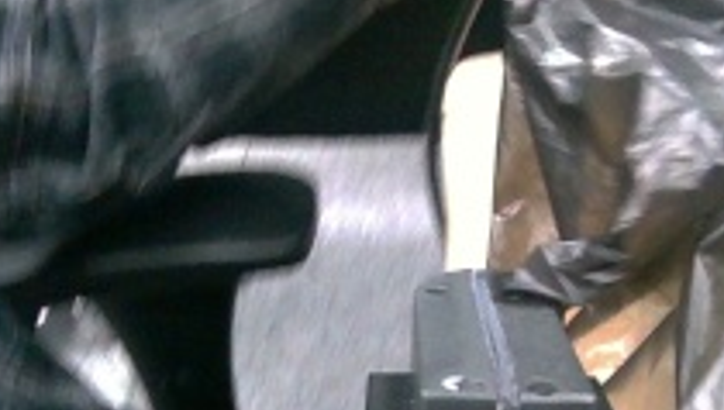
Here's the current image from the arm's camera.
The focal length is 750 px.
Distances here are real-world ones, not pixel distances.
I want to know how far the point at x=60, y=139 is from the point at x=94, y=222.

About 0.067 m

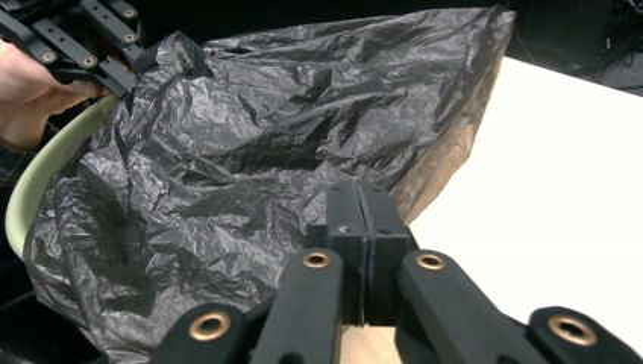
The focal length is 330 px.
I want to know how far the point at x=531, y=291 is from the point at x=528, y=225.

About 0.066 m

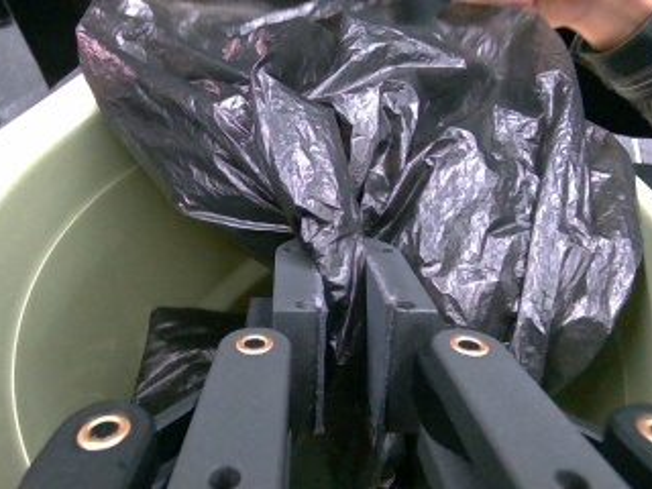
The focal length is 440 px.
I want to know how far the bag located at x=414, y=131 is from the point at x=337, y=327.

About 0.076 m

